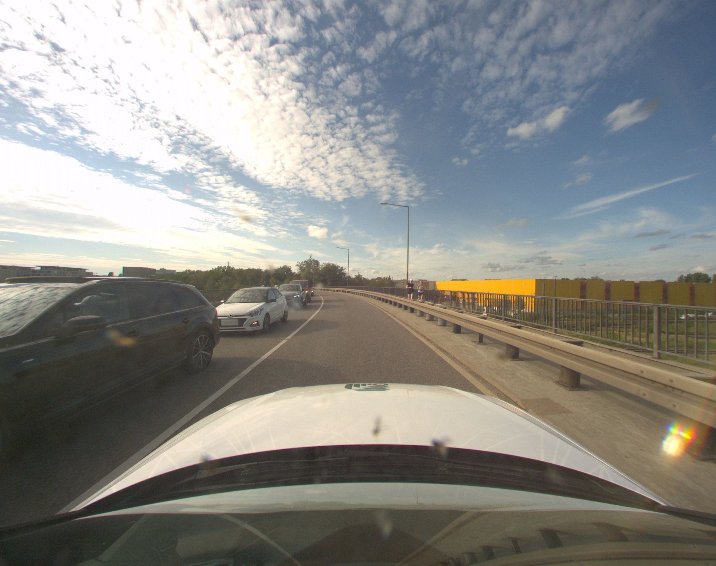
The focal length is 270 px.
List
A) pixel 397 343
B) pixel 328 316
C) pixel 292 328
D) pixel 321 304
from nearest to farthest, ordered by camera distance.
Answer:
pixel 397 343
pixel 292 328
pixel 328 316
pixel 321 304

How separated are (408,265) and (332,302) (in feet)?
25.4

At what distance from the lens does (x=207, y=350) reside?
5.08 metres

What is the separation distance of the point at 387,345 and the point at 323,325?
4.01 m

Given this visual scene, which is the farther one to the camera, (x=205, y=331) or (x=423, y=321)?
(x=423, y=321)

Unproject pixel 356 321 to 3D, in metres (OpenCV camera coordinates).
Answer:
(-0.25, 1.60, 10.90)

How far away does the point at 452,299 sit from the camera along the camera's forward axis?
14.6m

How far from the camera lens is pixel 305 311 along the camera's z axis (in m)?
15.6

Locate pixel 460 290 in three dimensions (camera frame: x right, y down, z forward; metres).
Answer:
(5.01, 0.48, 13.82)

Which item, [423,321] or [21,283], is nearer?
[21,283]

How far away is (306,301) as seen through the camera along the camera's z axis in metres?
19.5

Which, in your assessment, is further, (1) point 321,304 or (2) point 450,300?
(1) point 321,304

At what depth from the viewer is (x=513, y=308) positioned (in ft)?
30.5

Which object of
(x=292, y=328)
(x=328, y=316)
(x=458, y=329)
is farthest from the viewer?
(x=328, y=316)

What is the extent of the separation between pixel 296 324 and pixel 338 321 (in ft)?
5.68

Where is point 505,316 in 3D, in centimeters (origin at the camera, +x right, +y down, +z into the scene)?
(528, 127, 991)

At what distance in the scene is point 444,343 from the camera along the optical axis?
20.8ft

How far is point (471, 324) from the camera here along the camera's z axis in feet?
19.7

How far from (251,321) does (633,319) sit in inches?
362

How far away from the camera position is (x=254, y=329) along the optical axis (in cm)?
825

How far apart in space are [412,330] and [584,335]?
14.2 feet

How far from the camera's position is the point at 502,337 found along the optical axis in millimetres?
4699

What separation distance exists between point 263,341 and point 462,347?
5105 mm
